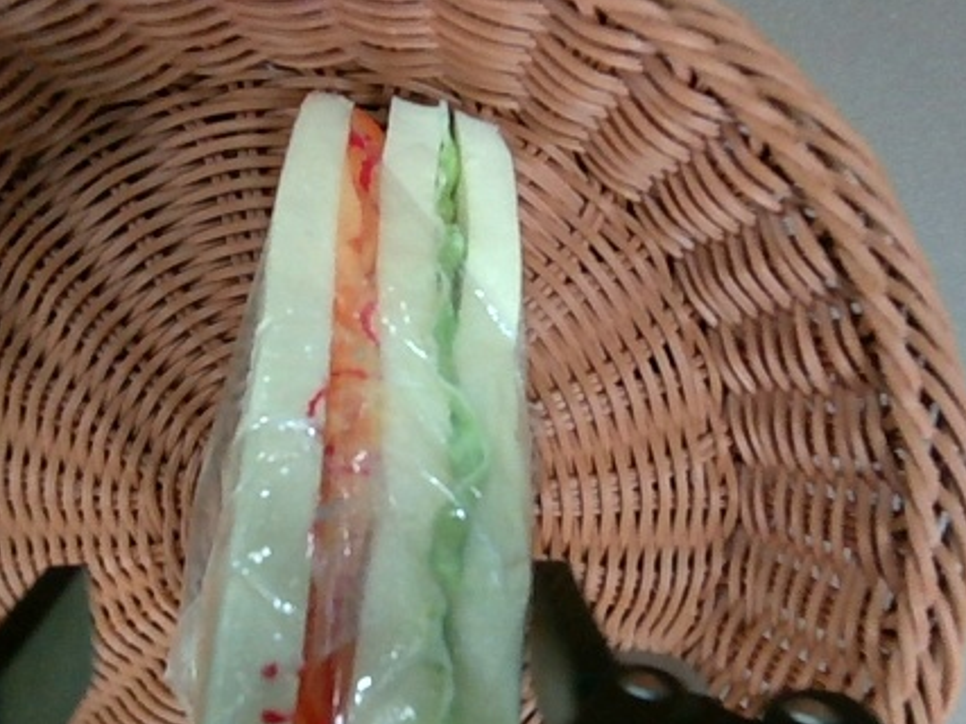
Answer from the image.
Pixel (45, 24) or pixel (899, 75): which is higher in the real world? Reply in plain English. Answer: Pixel (45, 24) is higher.
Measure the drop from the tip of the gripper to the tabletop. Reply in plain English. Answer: The tips are 7.5 cm up.
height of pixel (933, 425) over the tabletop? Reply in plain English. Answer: Its height is 5.5 cm.
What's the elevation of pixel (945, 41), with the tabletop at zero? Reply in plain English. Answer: Its height is 0.0 cm.
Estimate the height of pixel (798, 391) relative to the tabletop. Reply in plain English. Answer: It's 3.2 cm up.
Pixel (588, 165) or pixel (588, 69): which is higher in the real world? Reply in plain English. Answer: It's pixel (588, 69).
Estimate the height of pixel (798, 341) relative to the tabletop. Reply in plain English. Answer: It's 3.6 cm up.
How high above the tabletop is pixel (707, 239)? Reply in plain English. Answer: Its height is 2.6 cm.
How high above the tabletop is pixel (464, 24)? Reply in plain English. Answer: It's 3.6 cm up.
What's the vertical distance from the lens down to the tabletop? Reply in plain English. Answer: The camera is at 22.5 cm.
